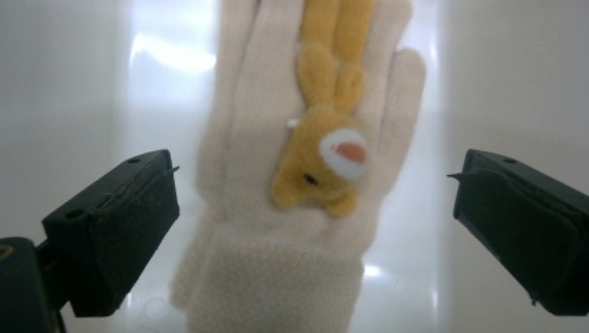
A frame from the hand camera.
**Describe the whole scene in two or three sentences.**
A cream knitted glove, possibly with another beneath it, lies on a shiny white surface with a yellow-orange plush animal on it. The animal's head points toward the cuff, and it has a white muzzle with a reddish-brown nose. Black gripper fingers are visible at the left and right edges.

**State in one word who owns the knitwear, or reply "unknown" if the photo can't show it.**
Unknown

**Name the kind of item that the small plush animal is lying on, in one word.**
Glove

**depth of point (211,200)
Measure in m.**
0.158 metres.

